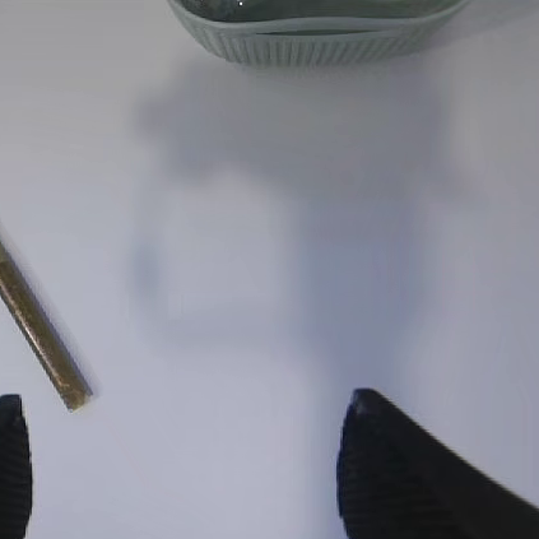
(1) Estimate the straight-line distance from the gripper tips to the gold pen at <27, 314>. In m, please.
Solution: 0.270 m
(2) Hey, is the basket at <312, 35> within 0.3 m of your fingertips right now?
Solution: yes
